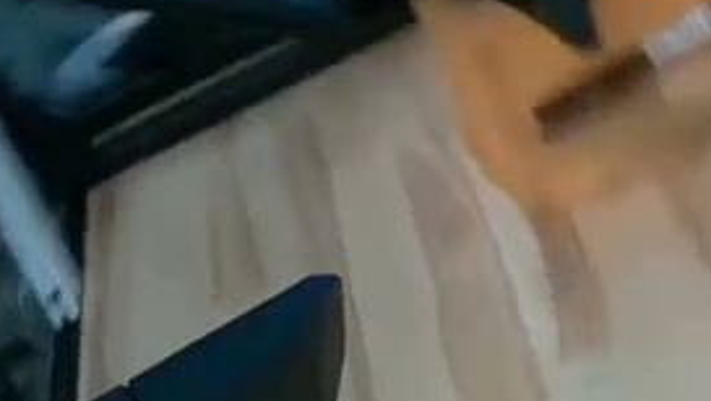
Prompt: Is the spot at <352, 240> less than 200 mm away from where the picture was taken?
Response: No

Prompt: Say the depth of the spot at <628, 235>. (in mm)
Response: Approx. 425 mm

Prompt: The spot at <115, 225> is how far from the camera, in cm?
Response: Approx. 62.8 cm

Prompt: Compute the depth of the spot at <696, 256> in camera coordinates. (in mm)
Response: Approx. 399 mm

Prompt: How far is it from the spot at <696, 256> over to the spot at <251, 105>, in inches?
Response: Approx. 13.6 in

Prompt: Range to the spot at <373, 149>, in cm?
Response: Approx. 54.8 cm

